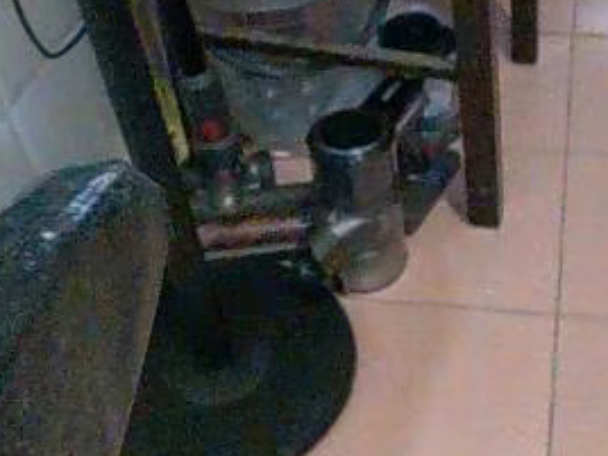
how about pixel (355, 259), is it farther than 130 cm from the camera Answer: No.
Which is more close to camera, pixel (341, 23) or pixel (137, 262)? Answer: Pixel (137, 262).
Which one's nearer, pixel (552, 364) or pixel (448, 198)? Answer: Pixel (552, 364).
